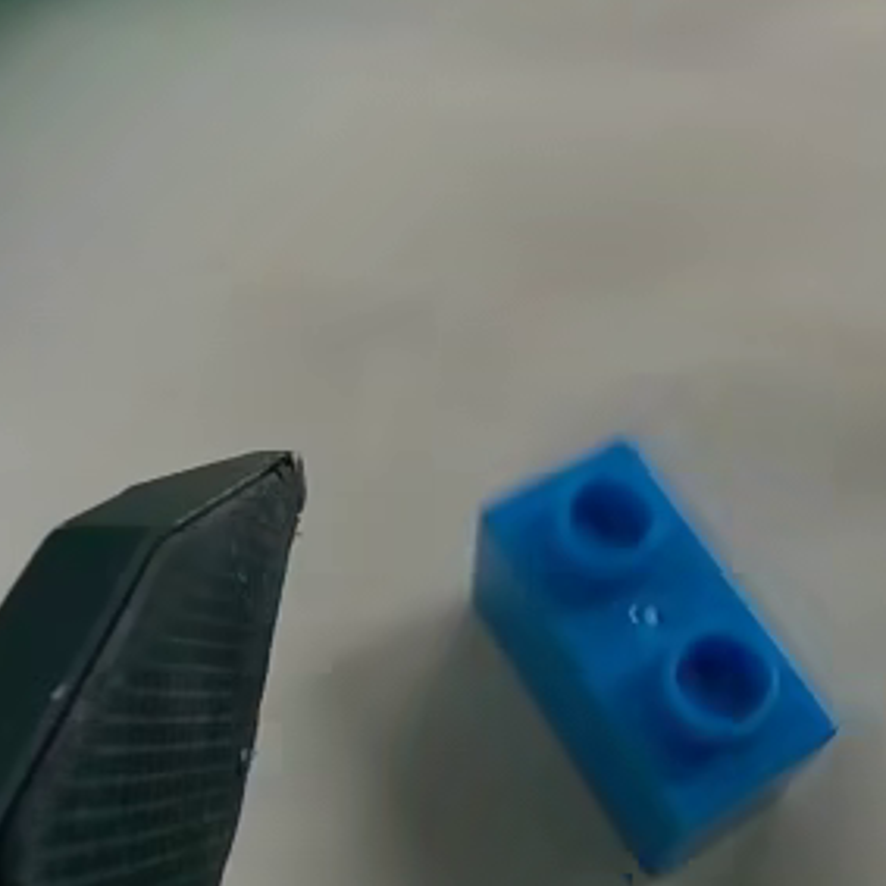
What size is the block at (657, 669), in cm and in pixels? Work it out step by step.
Physical span ≈ 3.5 cm
Edges: (536, 480), (747, 809)
Apparent span = √((747 − 536)² + (809 − 480)²) = 391 px
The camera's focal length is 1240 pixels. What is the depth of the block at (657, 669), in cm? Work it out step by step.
Depth = focal length × physical span ÷ apparent span = 1240 × 3.5 ÷ 391 = 11.1 cm
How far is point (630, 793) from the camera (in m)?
0.113
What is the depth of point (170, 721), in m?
0.072
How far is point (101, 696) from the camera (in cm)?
6.4
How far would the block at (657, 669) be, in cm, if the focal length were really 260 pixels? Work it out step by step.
Depth = focal length × physical span ÷ apparent span = 260 × 3.5 ÷ 391 = 2.3 cm
